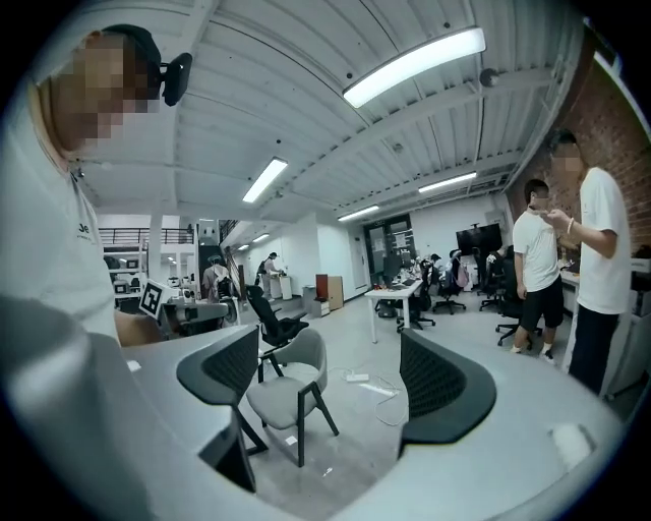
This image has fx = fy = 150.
In camera coordinates, the surface at (275, 216) has a depth of 4.20 metres.
The surface at (400, 265) is at a depth of 2.93 metres.
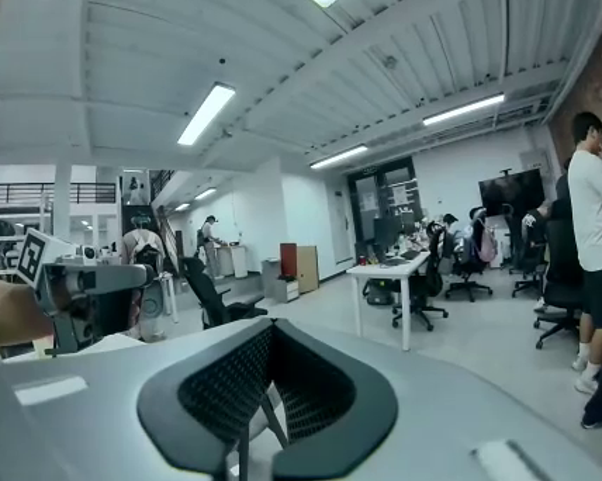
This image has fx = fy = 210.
In camera coordinates, the surface at (339, 266) has a depth of 5.24 metres.
The surface at (249, 208) is at a depth of 4.72 metres.
